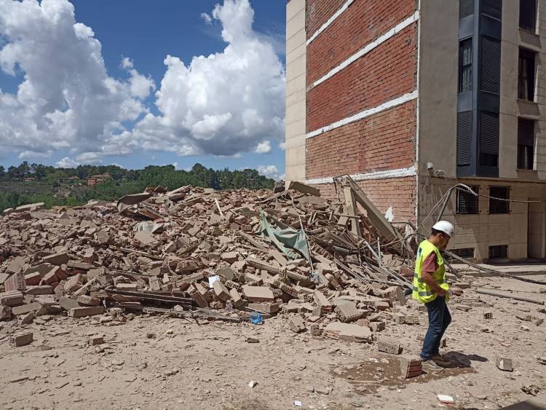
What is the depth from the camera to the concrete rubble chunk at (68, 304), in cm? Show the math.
Edges: (58, 303), (78, 303)
Physical size across the line of sight ≈ 36.6 cm
Apparent size = 78 - 58 = 20 px
Focal length ≈ 340 px
Distance from the camera = focal length × physical size / apparent size = 340 × 36.6 / 20 = 622.2 cm
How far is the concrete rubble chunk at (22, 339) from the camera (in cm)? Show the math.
Edges: (12, 341), (33, 336)
Physical size across the line of sight ≈ 32.9 cm
Apparent size = √((33 - 12)² + (341 - 336)²) = 22 px
Distance from the camera = focal length × physical size / apparent size = 340 × 32.9 / 22 = 508.5 cm
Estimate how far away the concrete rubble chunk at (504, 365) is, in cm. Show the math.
Edges: (496, 364), (512, 364)
Physical size across the line of sight ≈ 21.6 cm
Apparent size = 512 - 496 = 16 px
Distance from the camera = focal length × physical size / apparent size = 340 × 21.6 / 16 = 459.0 cm
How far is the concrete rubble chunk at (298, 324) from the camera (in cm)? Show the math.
Edges: (288, 324), (305, 324)
Physical size across the line of sight ≈ 29.8 cm
Apparent size = 305 - 288 = 17 px
Distance from the camera = focal length × physical size / apparent size = 340 × 29.8 / 17 = 596.0 cm
